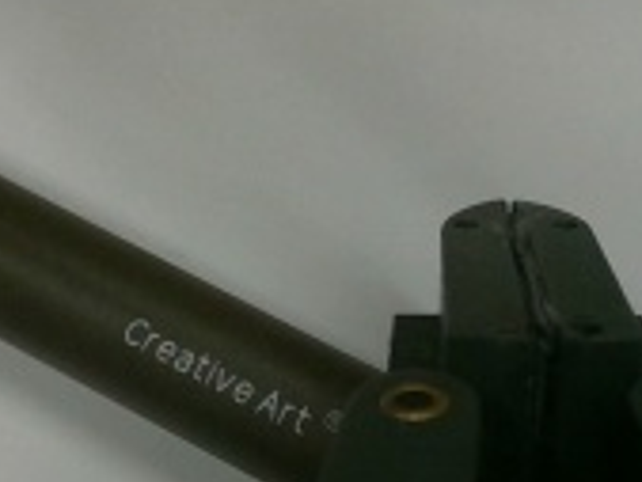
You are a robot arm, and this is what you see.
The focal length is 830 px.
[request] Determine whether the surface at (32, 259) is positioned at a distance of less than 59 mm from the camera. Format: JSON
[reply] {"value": false}
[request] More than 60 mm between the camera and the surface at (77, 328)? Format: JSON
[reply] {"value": true}
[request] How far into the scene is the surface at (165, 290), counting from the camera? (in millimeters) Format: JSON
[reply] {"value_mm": 92}
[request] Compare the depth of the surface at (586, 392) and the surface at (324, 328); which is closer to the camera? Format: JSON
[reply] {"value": "surface at (586, 392)"}
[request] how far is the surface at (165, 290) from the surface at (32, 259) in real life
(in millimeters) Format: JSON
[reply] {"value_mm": 29}
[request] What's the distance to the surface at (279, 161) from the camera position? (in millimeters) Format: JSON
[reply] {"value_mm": 134}
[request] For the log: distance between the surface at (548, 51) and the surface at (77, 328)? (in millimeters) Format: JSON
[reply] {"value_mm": 90}
